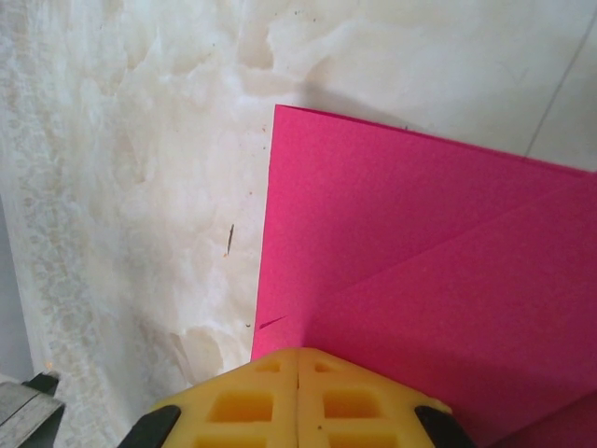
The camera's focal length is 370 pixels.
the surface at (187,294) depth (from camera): 137 mm.
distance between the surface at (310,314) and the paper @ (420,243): 34 mm.
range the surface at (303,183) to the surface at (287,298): 30 mm.
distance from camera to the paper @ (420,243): 65 mm.
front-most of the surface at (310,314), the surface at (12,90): The surface at (310,314).
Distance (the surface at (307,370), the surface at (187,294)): 74 mm.
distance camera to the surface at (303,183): 82 mm.
